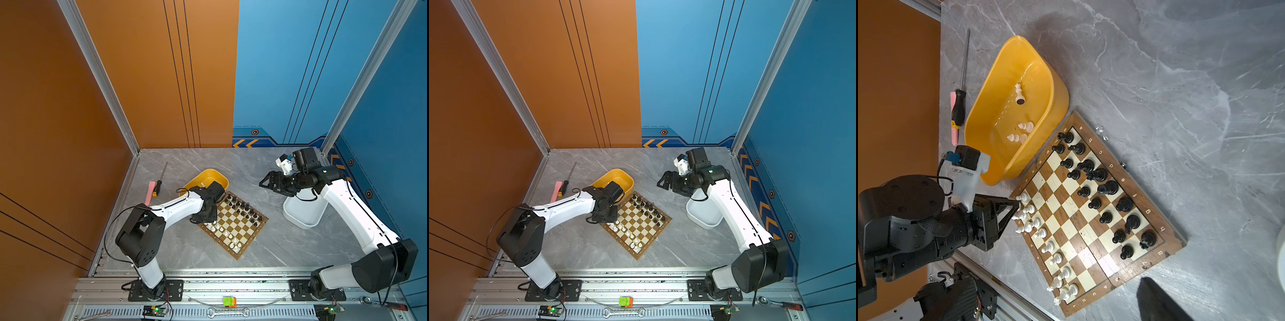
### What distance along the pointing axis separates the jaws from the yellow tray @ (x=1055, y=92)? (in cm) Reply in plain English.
25.6cm ahead.

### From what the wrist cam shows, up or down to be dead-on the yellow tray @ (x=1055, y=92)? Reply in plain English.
Move up in the image.

